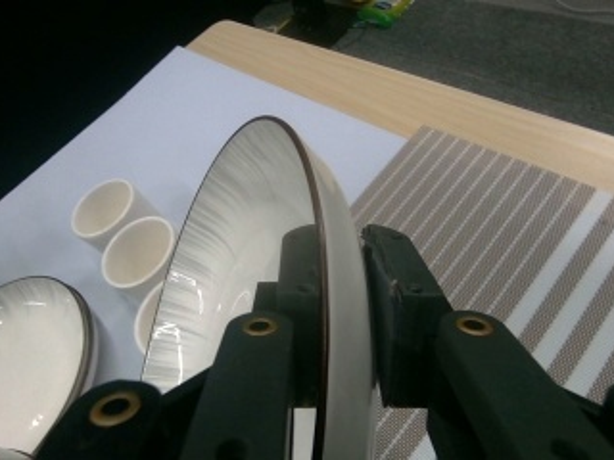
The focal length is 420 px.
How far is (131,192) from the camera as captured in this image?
35.6 cm

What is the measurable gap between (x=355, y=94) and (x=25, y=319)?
407mm

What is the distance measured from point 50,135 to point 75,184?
1.309 ft

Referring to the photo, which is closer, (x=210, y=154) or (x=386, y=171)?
(x=386, y=171)

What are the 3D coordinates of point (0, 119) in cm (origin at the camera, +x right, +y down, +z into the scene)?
(-55.3, -20.0, 74.2)

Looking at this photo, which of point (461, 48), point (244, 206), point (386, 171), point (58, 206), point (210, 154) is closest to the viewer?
point (244, 206)

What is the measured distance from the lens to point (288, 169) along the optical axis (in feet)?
0.54

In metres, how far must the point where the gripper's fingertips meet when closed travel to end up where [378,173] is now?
0.28

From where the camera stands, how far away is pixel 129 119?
0.55 m

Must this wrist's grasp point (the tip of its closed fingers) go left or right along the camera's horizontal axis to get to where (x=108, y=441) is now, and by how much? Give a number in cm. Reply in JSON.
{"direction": "left", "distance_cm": 3.2}

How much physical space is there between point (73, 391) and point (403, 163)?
0.32 metres

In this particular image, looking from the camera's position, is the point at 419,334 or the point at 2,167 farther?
the point at 2,167

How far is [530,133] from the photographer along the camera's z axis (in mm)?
377

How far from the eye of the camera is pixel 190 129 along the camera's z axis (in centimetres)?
49.5

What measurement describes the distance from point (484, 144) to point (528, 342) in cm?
19.1

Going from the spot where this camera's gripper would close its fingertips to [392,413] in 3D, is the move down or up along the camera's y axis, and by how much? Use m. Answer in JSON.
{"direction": "down", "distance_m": 0.111}

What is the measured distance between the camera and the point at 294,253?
92mm

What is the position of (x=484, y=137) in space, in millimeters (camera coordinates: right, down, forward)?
(165, -87, 389)

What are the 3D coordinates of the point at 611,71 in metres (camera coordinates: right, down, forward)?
(0.876, -0.457, 1.202)

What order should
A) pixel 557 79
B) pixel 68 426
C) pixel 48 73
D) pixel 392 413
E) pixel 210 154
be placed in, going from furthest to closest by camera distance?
1. pixel 557 79
2. pixel 48 73
3. pixel 210 154
4. pixel 392 413
5. pixel 68 426

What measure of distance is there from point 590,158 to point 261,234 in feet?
1.02

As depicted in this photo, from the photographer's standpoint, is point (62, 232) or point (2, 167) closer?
point (62, 232)

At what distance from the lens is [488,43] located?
1.42m

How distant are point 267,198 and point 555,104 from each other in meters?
1.30

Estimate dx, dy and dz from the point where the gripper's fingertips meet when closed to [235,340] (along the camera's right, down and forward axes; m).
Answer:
(-0.019, 0.011, -0.045)

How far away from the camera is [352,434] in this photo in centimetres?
7.1

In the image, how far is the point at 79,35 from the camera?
0.75m
